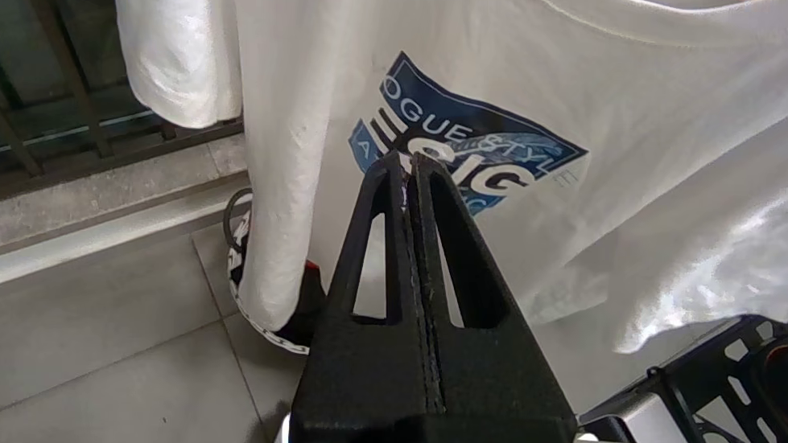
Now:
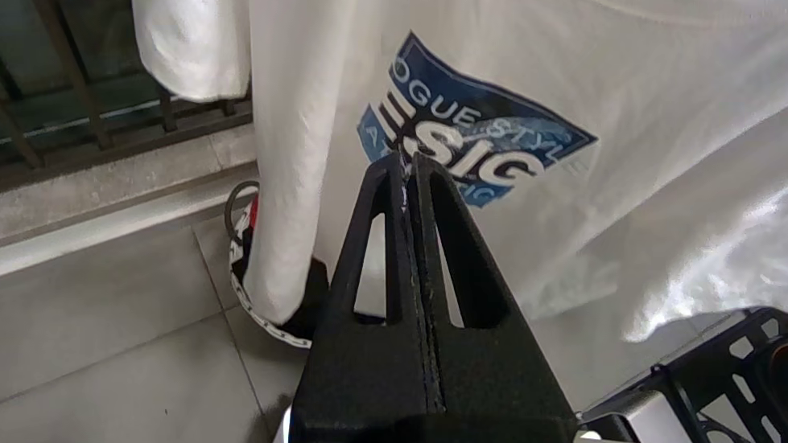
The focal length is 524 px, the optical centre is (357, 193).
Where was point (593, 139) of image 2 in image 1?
[583, 152]
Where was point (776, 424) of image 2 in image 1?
[771, 425]
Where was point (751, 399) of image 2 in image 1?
[746, 401]
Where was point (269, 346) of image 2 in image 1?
[267, 353]
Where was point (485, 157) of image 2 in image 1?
[477, 169]
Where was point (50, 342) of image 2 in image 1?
[48, 349]
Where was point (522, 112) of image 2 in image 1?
[513, 127]
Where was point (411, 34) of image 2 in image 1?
[402, 55]
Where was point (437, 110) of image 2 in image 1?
[428, 127]
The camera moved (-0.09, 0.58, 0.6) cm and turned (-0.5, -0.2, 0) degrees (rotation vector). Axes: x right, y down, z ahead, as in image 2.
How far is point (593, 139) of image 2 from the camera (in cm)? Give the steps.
In image 1: (583, 152)
Lens distortion: small
Corrected for the turn = (583, 152) rotated by (0.5, 0.2, 0) degrees = (585, 147)
Shift in x = 585 - 593 = -8 px, too small to triangulate
Depth ≈ 29.5 cm
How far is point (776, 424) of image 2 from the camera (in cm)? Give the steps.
In image 1: (771, 425)
Lens distortion: small
Corrected for the turn = (771, 425) rotated by (0.5, 0.2, 0) degrees = (772, 420)
Shift in x = 772 - 776 = -4 px, too small to triangulate
Depth ≈ 51.5 cm
